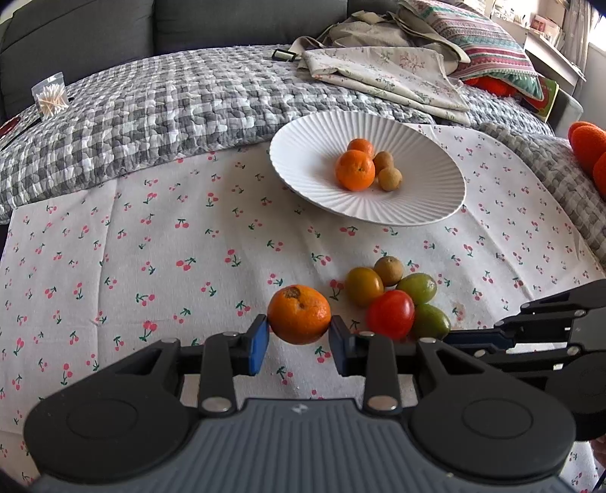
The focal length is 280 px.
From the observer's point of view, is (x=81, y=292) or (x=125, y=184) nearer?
(x=81, y=292)

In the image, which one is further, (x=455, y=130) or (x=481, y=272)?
(x=455, y=130)

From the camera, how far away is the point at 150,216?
10.33 inches

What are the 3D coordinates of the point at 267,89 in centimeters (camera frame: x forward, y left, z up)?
(35.5, 4.6, 23.9)

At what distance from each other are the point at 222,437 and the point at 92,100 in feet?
1.72

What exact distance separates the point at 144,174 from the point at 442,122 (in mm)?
483

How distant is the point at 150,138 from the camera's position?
296 mm

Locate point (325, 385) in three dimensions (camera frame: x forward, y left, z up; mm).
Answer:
(175, -17, -88)

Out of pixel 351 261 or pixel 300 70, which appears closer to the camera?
pixel 351 261

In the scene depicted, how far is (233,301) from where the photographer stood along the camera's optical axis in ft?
0.70

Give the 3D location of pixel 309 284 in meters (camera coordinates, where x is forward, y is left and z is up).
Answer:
(0.224, -0.008, -0.023)

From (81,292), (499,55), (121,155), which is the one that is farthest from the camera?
(499,55)

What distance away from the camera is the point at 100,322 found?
0.19 meters

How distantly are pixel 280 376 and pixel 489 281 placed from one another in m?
0.22

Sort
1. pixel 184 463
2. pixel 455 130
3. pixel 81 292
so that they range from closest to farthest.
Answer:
pixel 184 463
pixel 81 292
pixel 455 130

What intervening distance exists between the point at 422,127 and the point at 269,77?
0.823 ft

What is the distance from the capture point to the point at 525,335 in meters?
0.14

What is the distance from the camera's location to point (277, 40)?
62.3 centimetres

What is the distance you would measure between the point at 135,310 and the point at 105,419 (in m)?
0.18

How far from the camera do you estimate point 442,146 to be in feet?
1.24

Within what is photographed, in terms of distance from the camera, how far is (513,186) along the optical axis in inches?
12.80

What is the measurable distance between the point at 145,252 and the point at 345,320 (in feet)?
0.61

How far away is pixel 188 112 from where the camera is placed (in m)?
0.31
